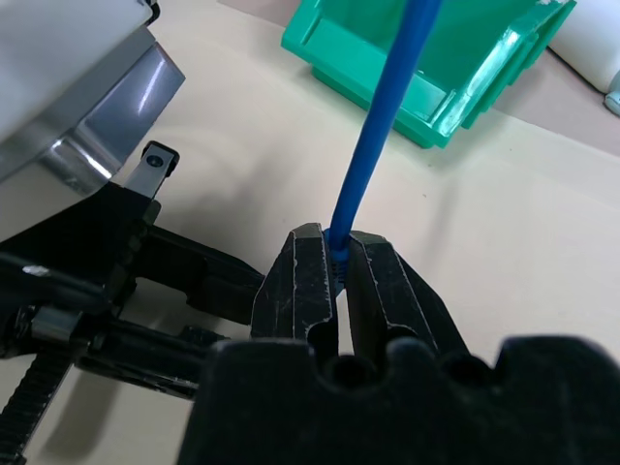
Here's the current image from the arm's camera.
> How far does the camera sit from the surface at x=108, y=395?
13.5 cm
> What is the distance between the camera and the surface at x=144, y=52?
8.0 cm
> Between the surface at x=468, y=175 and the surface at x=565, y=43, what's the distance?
15.9 cm
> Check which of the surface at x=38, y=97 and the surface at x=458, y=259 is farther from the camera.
The surface at x=458, y=259
